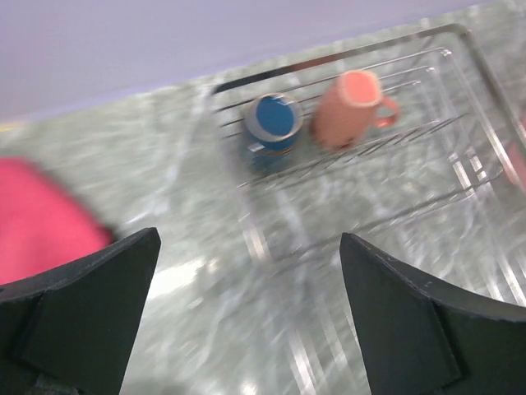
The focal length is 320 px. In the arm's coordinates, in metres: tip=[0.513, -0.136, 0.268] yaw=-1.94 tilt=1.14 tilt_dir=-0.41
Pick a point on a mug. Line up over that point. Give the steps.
Mug: pixel (348, 107)
Spot straight below the gripper: (237, 265)
Error right in the image ≈ 0.101 m
Error up in the image ≈ 0.149 m
Image right, in the arm's axes = (cos(yaw), sin(yaw)) = (cos(-1.94), sin(-1.94)) = (-0.361, -0.933)
Image up, in the arm's axes = (-sin(yaw), cos(yaw)) = (0.933, -0.361)
Move = error right * image right + error up * image up = 0.101 * (-0.361, -0.933) + 0.149 * (0.933, -0.361) = (0.103, -0.148) m
New position = tip + move = (0.513, -0.136) + (0.103, -0.148) = (0.616, -0.284) m
Distance to move = sqrt(0.103^2 + (-0.148)^2) = 0.180 m
Already lined up (within 0.02 m)? 0.180 >= 0.02, so no
